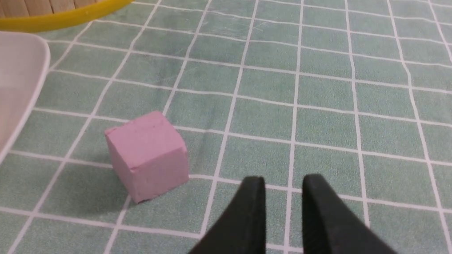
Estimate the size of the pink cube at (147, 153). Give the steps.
Real size ~ 4.9 cm
Opposite edges: (134, 119), (164, 193)
Apparent size = sqrt((164 - 134)**2 + (193 - 119)**2) = 80 px
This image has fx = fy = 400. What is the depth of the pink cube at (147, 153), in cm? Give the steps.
Distance = focal length * real size / apparent size = 400 * 4.9 / 80 = 24.5 cm
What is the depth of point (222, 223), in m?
0.09
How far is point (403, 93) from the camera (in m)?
0.34
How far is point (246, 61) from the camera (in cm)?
35.8
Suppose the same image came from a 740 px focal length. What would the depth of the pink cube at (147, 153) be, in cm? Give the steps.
Distance = focal length * real size / apparent size = 740 * 4.9 / 80 = 45.3 cm
